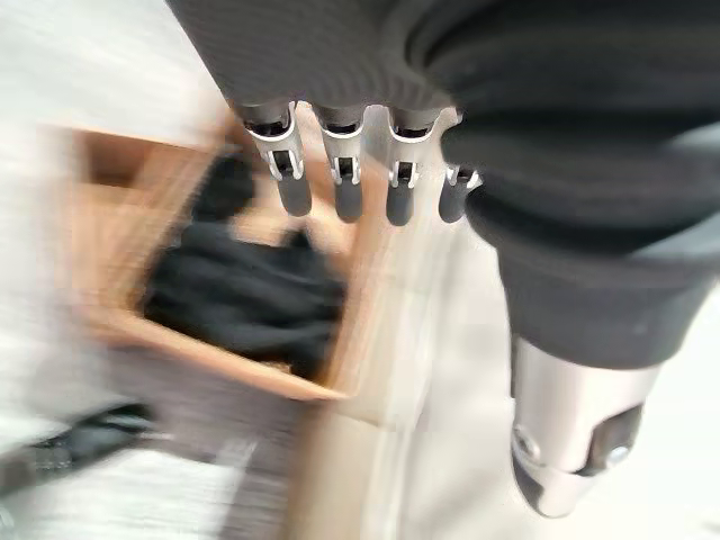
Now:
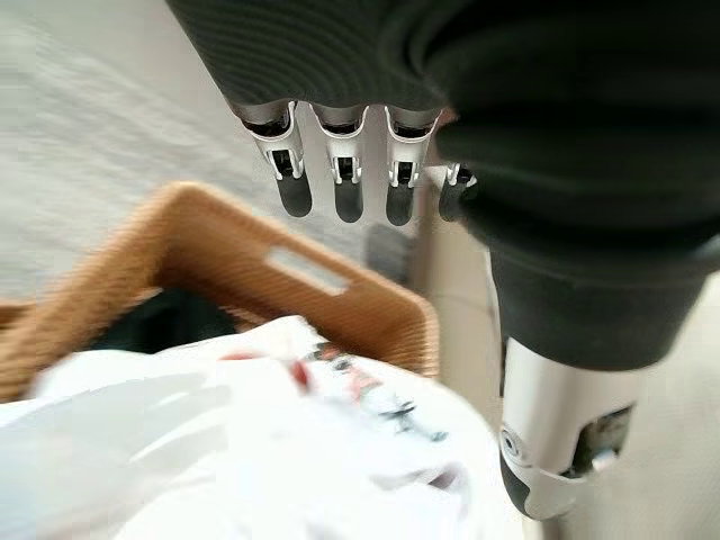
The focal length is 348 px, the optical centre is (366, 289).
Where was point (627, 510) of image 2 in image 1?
[456, 291]
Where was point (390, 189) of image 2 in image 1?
on the gripper
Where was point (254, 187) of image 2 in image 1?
hidden
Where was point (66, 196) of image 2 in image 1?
[135, 57]
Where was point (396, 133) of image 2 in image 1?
on the gripper
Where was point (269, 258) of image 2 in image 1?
hidden
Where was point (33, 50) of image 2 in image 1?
out of view
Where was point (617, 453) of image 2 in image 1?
on the gripper
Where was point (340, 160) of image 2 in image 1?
on the gripper
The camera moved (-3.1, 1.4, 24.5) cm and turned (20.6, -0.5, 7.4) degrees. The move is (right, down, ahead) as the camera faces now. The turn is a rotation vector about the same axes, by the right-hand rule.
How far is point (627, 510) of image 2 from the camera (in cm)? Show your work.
Same point in image 1: (456, 291)
Lens distortion: small
With the camera's turn undone = (456, 291) rotated by (-20.6, 0.5, -7.4) degrees = (473, 409)
Parallax in x = 473 - 627 = -154 px
Pixels from centre = 473 - 366 = 107 px
Depth = (focal length * move right - pixels from centre * move ahead) / parallax = (348 * (-3.1) - 107 * 24.5) / (-154) = (-1078.8 - 2621.5) / (-154) = -3700.3 / (-154) = 24.0 cm
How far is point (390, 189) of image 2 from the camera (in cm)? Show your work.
Same point in image 1: it moves with the camera, so can't triangulate
Estimated depth: about 16.9 cm
